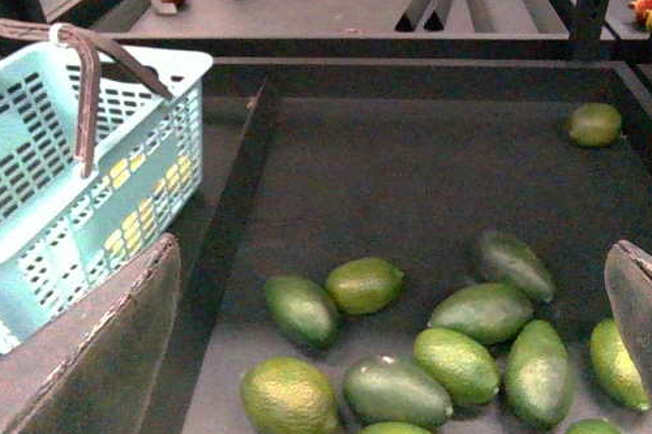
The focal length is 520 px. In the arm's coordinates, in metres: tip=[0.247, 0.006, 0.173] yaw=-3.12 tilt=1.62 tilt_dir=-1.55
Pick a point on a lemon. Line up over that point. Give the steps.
Lemon: pixel (287, 395)
Going straight down, the gripper lands: below the image
Offset right in the image ≈ -0.071 m
Offset up in the image ≈ 0.209 m
Image right, in the arm's axes = (cos(yaw), sin(yaw)) = (cos(-3.12), sin(-3.12)) = (-1.000, -0.022)
Image up, in the arm's axes = (-sin(yaw), cos(yaw)) = (0.022, -1.000)
Move = offset right × image right + offset up × image up = -0.071 × (-1.000, -0.022) + 0.209 × (0.022, -1.000) = (0.076, -0.207) m
New position = tip + move = (0.247, 0.006) + (0.076, -0.207) = (0.323, -0.201) m
Distance to move = √(0.076² + (-0.207)²) = 0.221 m
Lined up before the move (within 0.02 m)? 0.221 ≥ 0.02, so no
